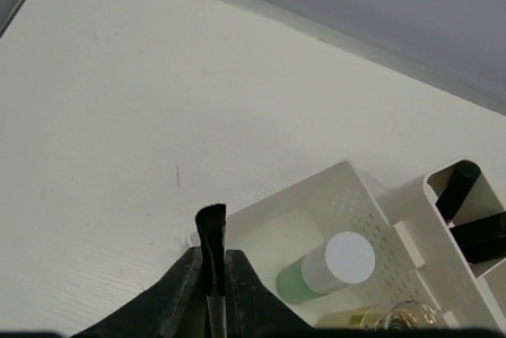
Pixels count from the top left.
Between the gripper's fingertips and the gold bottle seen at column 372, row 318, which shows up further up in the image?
In the image, the gripper's fingertips appear further up.

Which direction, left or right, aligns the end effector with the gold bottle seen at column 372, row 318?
Right for the gold bottle seen at column 372, row 318.

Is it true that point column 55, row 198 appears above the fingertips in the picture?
Yes.

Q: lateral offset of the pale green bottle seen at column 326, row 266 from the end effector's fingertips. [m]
0.06 m right, roughly.

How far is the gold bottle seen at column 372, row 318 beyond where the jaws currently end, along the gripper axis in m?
About 0.04 m along the axis.

